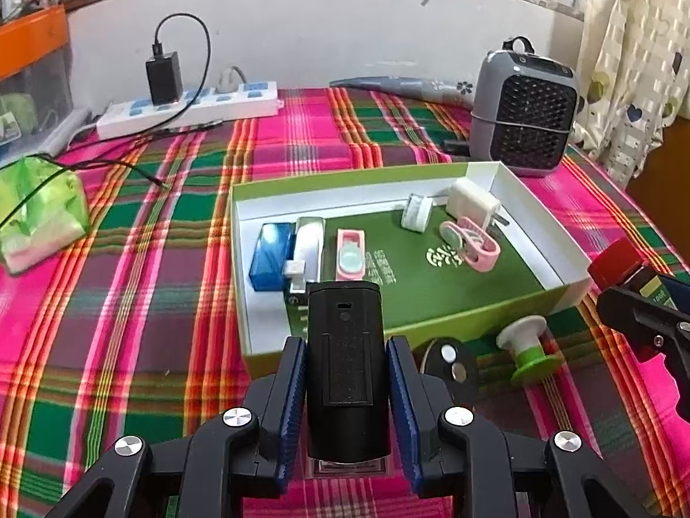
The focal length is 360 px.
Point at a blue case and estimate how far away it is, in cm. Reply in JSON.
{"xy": [270, 257], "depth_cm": 23.3}
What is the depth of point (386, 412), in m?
0.104
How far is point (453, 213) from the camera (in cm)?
29.3
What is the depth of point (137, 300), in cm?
22.2
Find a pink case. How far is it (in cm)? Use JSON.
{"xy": [350, 254], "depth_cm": 23.1}
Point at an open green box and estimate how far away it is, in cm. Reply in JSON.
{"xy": [462, 318], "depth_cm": 18.4}
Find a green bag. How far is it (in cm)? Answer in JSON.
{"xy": [37, 209], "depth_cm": 22.4}
